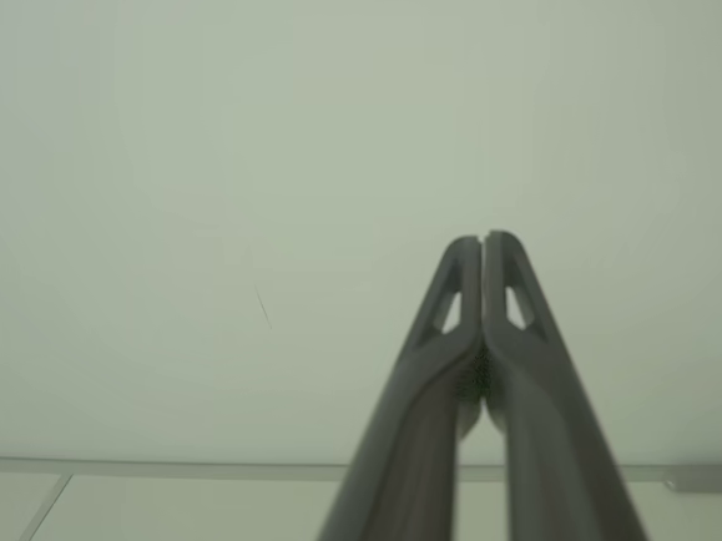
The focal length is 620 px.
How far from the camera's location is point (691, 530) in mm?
918

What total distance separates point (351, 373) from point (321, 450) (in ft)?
0.624

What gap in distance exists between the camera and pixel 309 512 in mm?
1029

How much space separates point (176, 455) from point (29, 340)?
0.302 metres

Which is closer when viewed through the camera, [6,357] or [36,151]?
[36,151]

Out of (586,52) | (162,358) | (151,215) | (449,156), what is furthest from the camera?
(162,358)

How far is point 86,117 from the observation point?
31.25 inches

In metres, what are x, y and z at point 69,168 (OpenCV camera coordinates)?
(-0.361, -0.127, 0.838)

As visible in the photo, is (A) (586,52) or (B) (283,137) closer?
(A) (586,52)

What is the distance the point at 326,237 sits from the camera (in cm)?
84.1

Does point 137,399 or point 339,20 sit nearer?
point 339,20

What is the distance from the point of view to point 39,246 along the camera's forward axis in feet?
3.007

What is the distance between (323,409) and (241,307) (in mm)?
226

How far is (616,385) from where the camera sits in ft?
3.007

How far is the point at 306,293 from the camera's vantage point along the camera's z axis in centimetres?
89.5

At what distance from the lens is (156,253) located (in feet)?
2.931

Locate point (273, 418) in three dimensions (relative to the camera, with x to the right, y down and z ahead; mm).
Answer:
(-141, 242, 1049)

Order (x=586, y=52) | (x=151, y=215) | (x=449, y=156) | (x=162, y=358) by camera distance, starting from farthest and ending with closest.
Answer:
(x=162, y=358), (x=151, y=215), (x=449, y=156), (x=586, y=52)

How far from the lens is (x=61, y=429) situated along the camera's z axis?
1.139m

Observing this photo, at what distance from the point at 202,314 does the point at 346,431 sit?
30.6 cm

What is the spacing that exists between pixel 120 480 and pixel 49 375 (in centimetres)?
22.1

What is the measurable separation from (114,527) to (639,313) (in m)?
0.888

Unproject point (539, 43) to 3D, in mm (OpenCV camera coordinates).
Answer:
(193, -249, 659)
